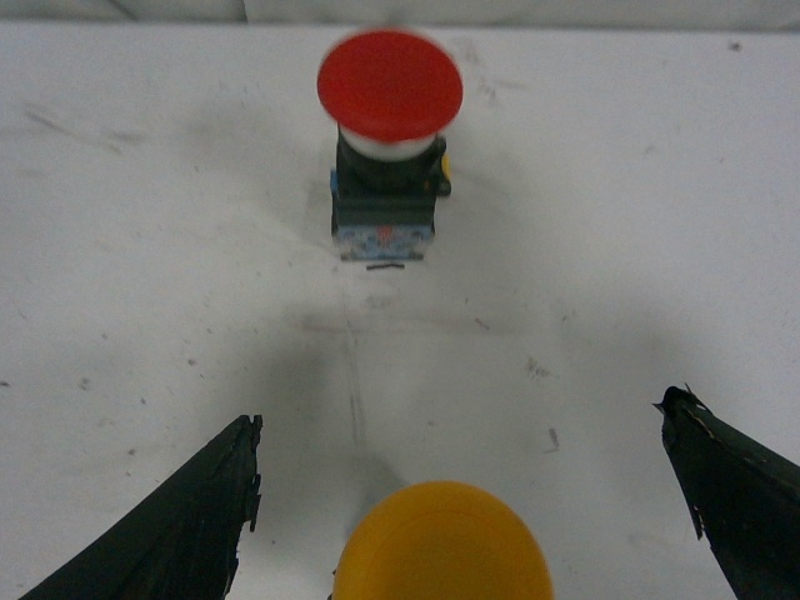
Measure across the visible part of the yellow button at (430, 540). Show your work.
Actual span ≈ 3.4 cm
Endpoints: (348, 540), (535, 540)
Span in the image = 535 − 348 = 187 px
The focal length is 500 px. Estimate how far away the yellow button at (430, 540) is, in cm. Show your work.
Depth = focal length × actual span ÷ span in the image = 500 × 3.4 ÷ 187 = 9.1 cm
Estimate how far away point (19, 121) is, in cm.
21.3
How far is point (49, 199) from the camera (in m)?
0.20
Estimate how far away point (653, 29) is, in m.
0.26
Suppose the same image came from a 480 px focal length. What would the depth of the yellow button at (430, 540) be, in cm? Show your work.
Depth = focal length × actual span ÷ span in the image = 480 × 3.4 ÷ 187 = 8.7 cm
